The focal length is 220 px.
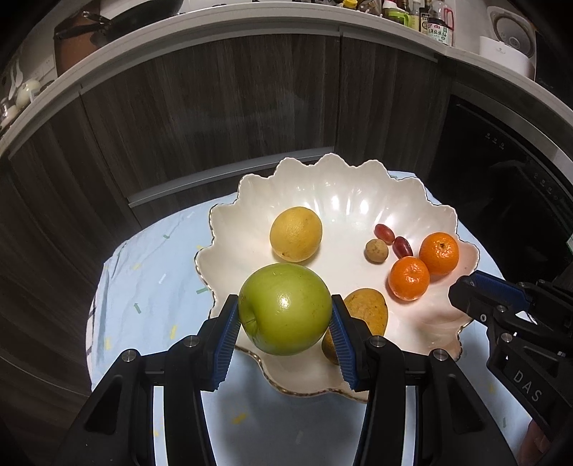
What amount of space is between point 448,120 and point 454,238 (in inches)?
23.00

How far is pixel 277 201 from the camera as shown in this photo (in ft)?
0.90

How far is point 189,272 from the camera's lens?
0.25 metres

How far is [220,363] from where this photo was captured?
0.07 meters

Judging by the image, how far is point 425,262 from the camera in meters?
0.20

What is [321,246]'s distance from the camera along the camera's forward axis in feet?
0.85

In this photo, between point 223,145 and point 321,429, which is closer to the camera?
point 321,429

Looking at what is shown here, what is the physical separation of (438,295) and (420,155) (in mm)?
680

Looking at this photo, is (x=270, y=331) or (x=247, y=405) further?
(x=247, y=405)

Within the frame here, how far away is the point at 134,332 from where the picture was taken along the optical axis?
19.3cm

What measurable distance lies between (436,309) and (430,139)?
68.8 cm

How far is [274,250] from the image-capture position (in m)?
0.23

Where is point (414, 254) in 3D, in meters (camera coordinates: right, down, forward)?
(0.160, 0.013, 0.238)

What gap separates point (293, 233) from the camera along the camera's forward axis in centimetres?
21.2

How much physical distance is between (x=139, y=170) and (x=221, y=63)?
31.1cm

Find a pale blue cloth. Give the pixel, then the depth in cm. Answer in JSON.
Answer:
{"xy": [150, 287], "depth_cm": 23.4}

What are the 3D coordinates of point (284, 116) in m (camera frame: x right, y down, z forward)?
(0.002, -0.296, 0.454)

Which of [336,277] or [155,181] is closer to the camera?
[336,277]
